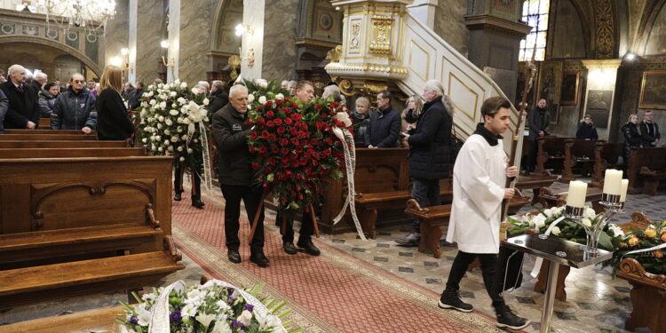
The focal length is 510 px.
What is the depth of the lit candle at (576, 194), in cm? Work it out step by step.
Edges: (579, 180), (574, 207)
Actual span ≈ 15.2 cm
Apparent span = √((579 - 574)² + (207 - 180)²) = 27 px
Depth = focal length · actual span / apparent span = 510 · 15.2 / 27 = 287.1 cm
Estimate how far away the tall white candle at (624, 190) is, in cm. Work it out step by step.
Edges: (625, 178), (622, 202)
Actual span ≈ 13.6 cm
Apparent span = √((625 - 622)² + (202 - 178)²) = 24 px
Depth = focal length · actual span / apparent span = 510 · 13.6 / 24 = 289.0 cm
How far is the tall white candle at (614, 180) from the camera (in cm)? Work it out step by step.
Edges: (612, 168), (612, 194)
Actual span ≈ 13.8 cm
Apparent span = 194 - 168 = 26 px
Depth = focal length · actual span / apparent span = 510 · 13.8 / 26 = 270.7 cm
